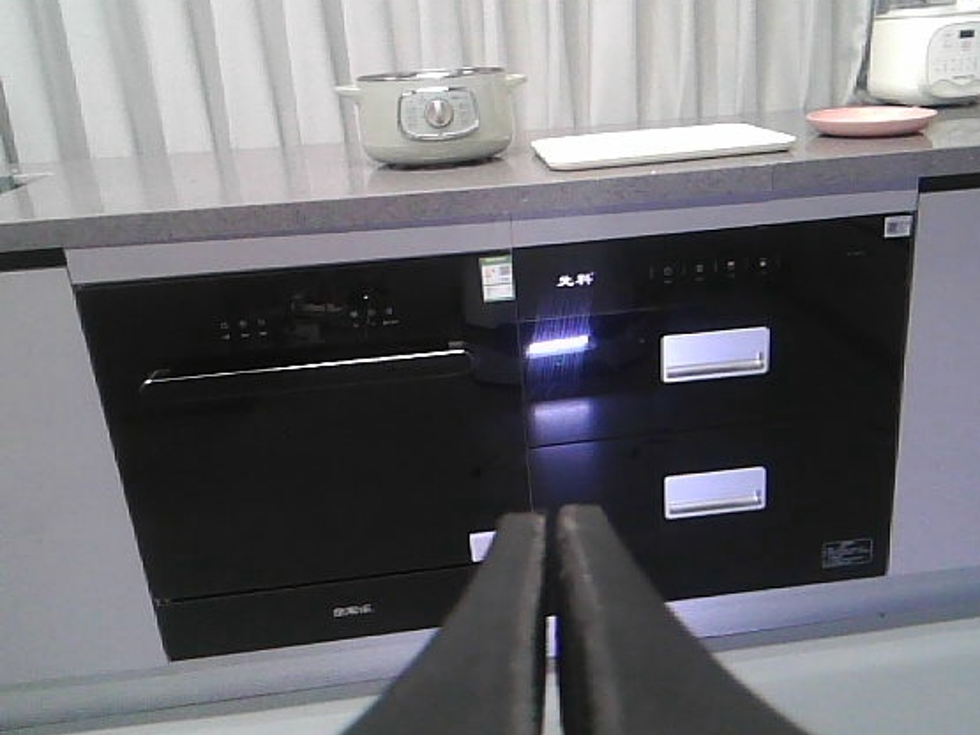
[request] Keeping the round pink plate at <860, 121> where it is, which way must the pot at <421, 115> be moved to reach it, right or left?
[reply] Right.
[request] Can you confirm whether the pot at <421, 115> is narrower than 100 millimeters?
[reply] Nope.
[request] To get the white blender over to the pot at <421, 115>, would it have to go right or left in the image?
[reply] Left.
